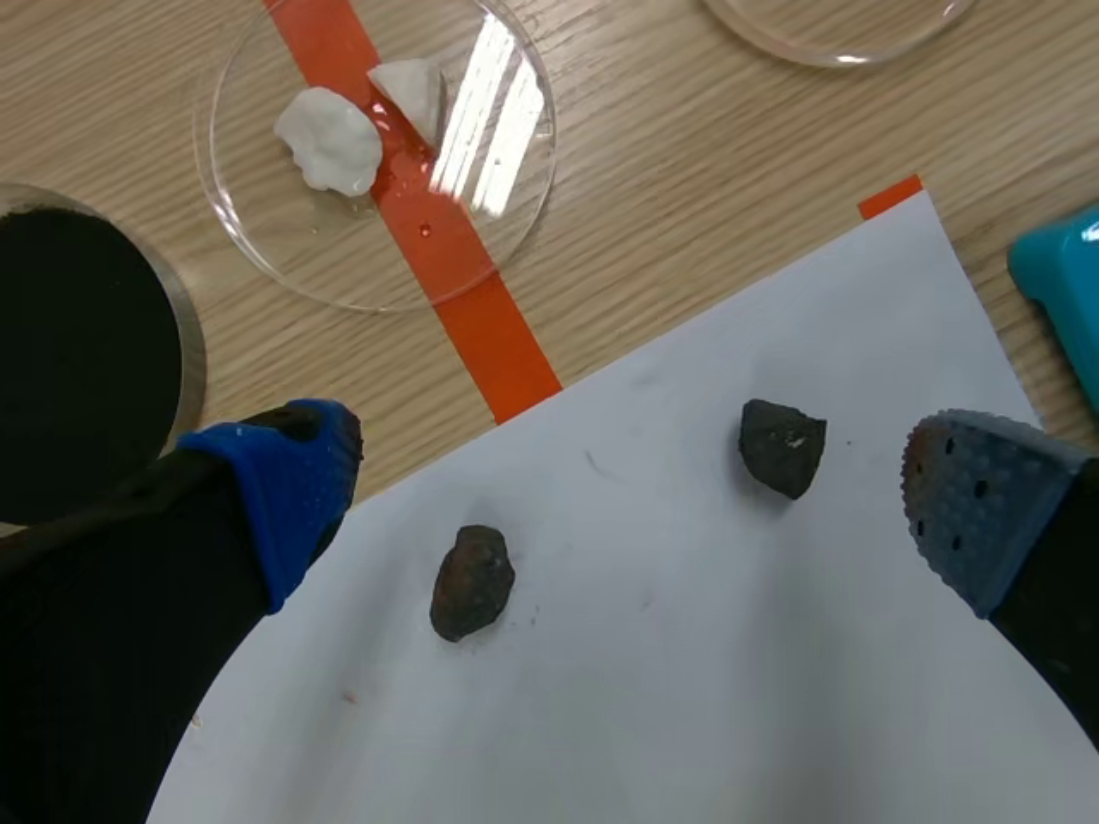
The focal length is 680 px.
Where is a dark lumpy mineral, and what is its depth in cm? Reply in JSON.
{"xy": [474, 579], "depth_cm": 16.5}
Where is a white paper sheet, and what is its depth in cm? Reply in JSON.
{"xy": [711, 651], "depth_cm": 18.7}
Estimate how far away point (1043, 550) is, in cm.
7.9
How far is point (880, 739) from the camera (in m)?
0.19
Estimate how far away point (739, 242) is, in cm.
18.3
